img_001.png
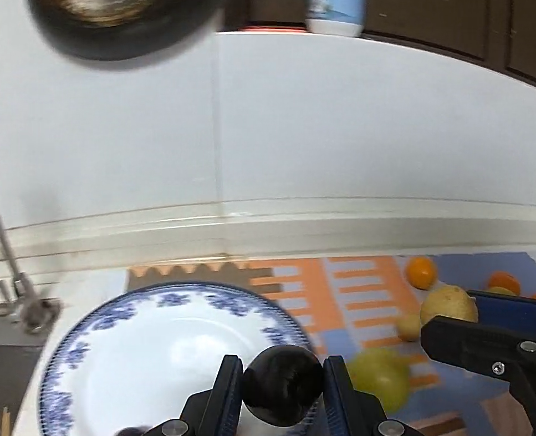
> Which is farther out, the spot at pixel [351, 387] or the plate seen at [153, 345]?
plate seen at [153, 345]
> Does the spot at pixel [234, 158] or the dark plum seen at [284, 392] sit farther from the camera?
spot at pixel [234, 158]
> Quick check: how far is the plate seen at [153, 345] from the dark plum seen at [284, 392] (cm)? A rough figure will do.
19
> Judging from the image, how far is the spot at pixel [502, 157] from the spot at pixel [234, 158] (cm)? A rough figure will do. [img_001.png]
36
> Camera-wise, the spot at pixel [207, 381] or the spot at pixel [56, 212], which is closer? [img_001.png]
spot at pixel [207, 381]
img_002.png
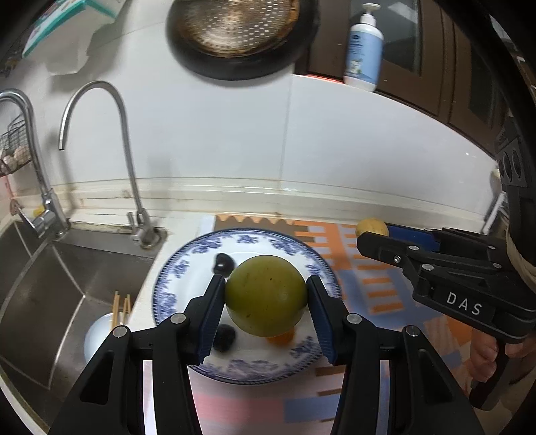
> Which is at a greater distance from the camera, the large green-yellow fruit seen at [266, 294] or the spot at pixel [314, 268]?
spot at pixel [314, 268]
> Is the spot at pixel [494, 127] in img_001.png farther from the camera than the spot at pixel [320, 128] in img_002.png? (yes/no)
Yes.
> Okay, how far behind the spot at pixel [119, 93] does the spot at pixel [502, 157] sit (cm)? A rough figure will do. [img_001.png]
8
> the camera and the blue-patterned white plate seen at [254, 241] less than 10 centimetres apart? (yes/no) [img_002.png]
No.
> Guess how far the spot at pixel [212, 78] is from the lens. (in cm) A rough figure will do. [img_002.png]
25
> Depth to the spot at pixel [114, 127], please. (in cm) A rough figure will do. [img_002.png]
27
